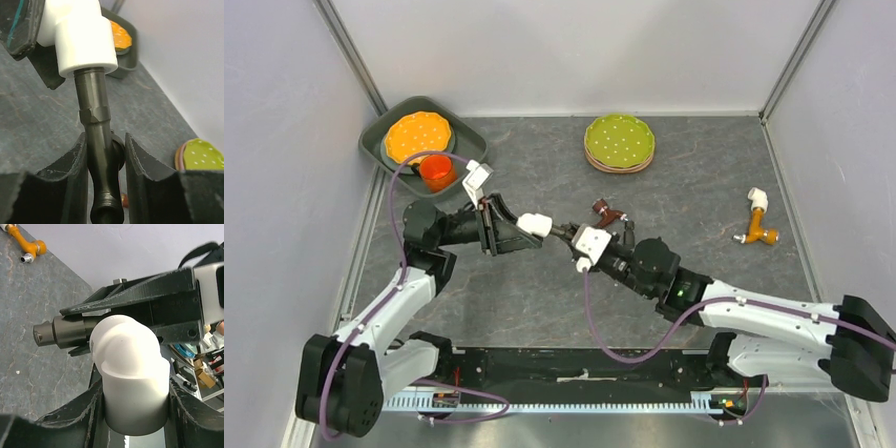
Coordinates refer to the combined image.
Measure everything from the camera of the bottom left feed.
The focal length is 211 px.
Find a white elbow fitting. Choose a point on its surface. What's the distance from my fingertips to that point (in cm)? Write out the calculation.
Where the fingertips would meet: at (137, 374), depth ~ 14.9 cm
White elbow fitting: at (125, 374), depth ~ 9.5 cm
Ahead = object depth - fingertip depth = 9.5 - 14.9 = -5.4 cm
Right of the fingertips ~ -0.5 cm
Down from the fingertips ~ -0.7 cm
Distance = sqrt(ahead**2 + right**2 + down**2) = sqrt((-5.4)**2 + (-0.5)**2 + (-0.7)**2) = 5.5 cm
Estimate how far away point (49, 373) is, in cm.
42.9
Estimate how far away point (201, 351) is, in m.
1.743
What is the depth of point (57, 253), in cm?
71.0
